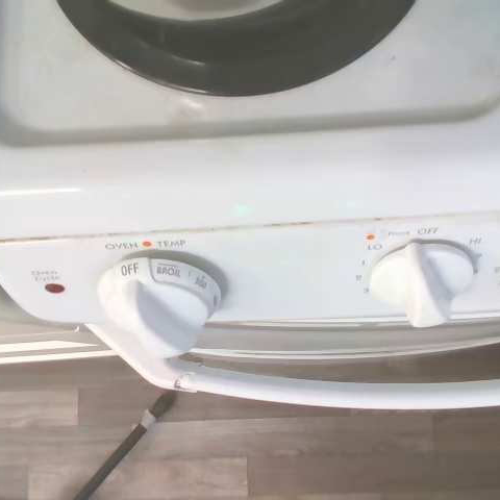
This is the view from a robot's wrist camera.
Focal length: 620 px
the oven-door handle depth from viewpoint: 39.7 cm
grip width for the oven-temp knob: 5.4 cm
